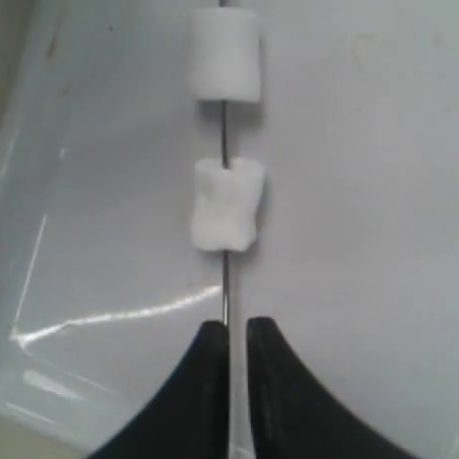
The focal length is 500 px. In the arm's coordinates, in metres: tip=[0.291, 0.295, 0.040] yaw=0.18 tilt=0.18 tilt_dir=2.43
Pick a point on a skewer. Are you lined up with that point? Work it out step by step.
Skewer: at (225, 289)
Spot straight below the gripper: (252, 290)
Error right in the picture ≈ -0.009 m
Error up in the picture ≈ 0.001 m
Picture right, in the arm's axes = (cos(yaw), sin(yaw)) = (cos(0.18), sin(0.18)) = (0.984, 0.179)
Picture up, in the arm's axes = (-sin(yaw), cos(yaw)) = (-0.179, 0.984)
Move = error right × picture right + error up × picture up = -0.009 × (0.984, 0.179) + 0.001 × (-0.179, 0.984) = (-0.009, -0.001) m
Target = tip + move = (0.291, 0.295) + (-0.009, -0.001) = (0.282, 0.294) m
Length of the move = √((-0.009)² + (-0.001)²) = 0.009 m
Lined up (within 0.02 m)? 0.009 < 0.02, so yes
